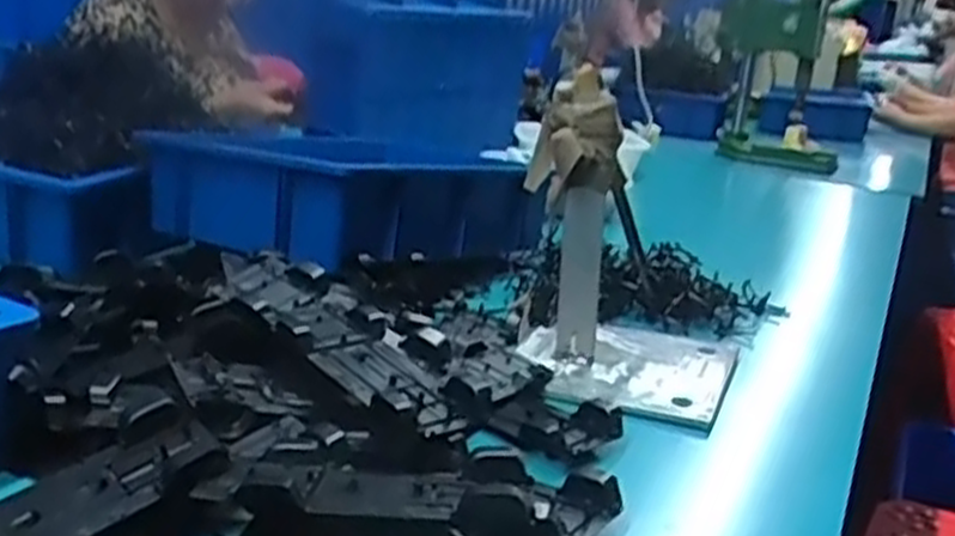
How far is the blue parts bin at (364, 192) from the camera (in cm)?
105.5
